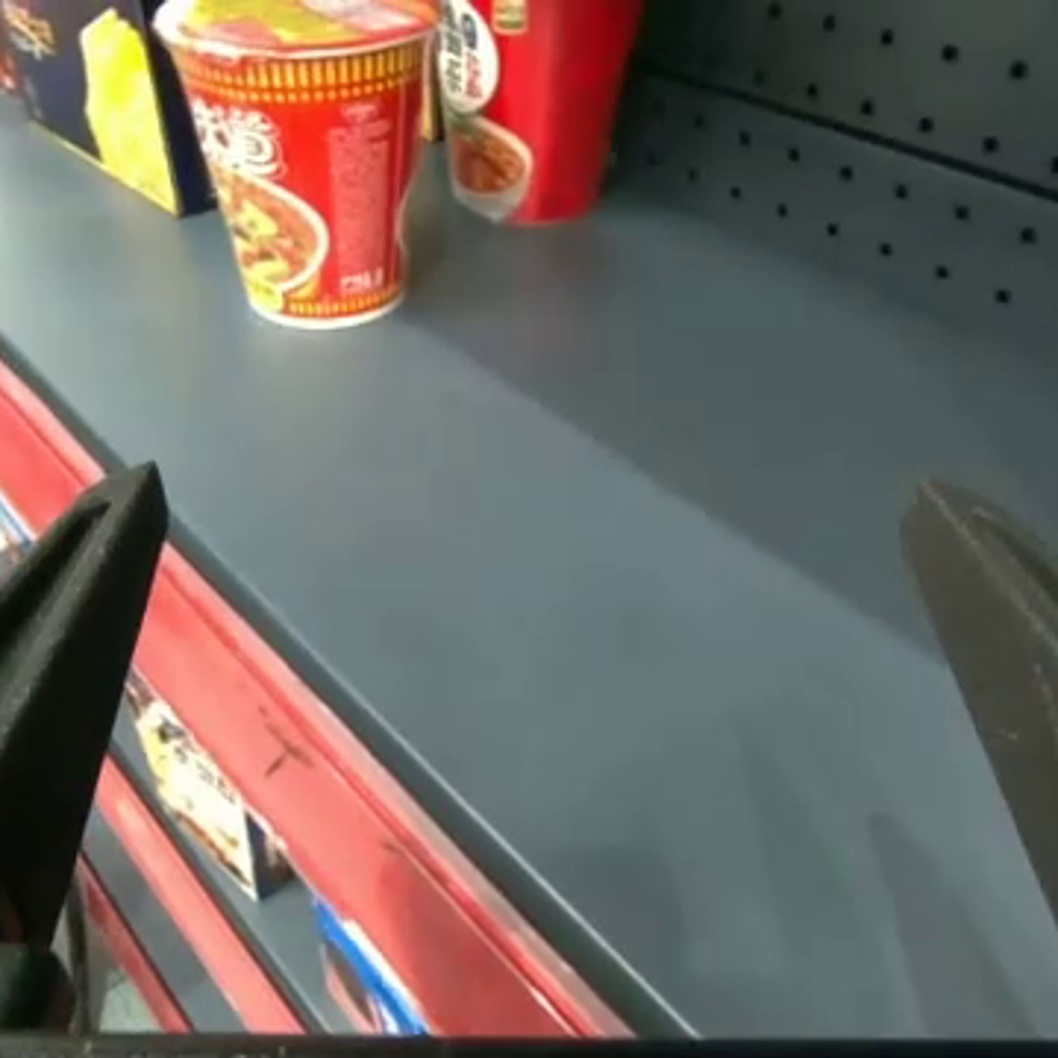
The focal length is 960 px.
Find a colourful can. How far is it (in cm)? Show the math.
Pixel: (530, 54)
Edge pixels: (448, 111), (612, 111)
Apparent span = 612 - 448 = 164 px
Actual span ~ 8.0 cm
Distance from the camera = focal length * actual span / apparent span = 960 * 8.0 / 164 = 46.8 cm
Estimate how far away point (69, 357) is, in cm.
37.9
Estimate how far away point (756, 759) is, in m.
0.252
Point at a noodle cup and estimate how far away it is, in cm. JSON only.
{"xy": [304, 69], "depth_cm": 33.7}
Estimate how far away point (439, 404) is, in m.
0.362
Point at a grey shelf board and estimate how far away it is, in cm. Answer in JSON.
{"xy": [539, 495], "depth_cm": 32.5}
